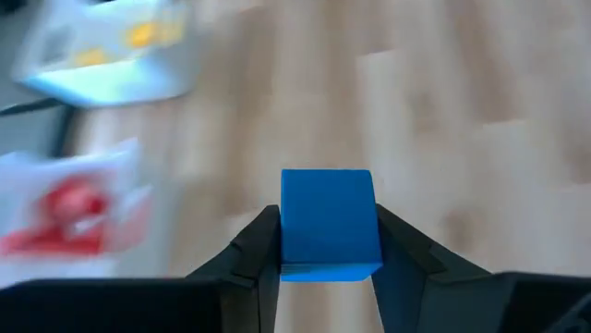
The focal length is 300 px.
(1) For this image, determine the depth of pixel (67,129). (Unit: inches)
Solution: 17.0
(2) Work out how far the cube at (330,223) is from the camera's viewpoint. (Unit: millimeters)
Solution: 91
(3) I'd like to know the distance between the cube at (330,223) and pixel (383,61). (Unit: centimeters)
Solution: 29.0
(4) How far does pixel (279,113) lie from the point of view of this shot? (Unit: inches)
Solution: 13.6
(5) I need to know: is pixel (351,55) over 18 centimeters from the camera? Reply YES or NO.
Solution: YES
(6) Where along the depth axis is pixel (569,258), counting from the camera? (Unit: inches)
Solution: 9.0
